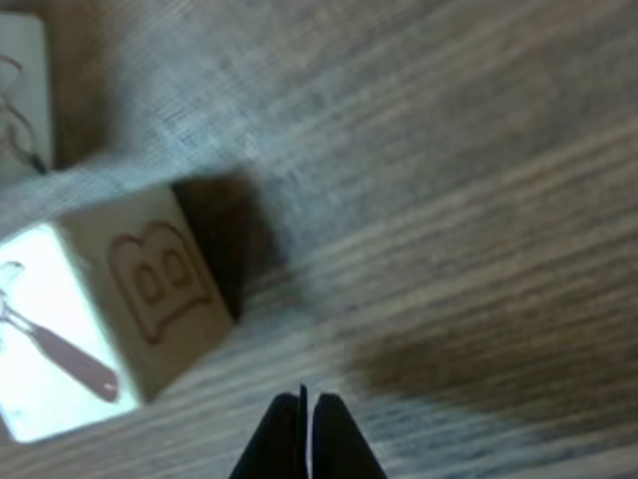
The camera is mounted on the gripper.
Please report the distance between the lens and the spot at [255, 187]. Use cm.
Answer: 10.3 centimeters
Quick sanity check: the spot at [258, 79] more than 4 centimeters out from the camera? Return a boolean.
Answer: true
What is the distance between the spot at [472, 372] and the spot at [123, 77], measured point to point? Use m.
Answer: 0.080 meters
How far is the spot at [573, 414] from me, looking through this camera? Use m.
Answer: 0.095 meters
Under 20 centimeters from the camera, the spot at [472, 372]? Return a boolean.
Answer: true
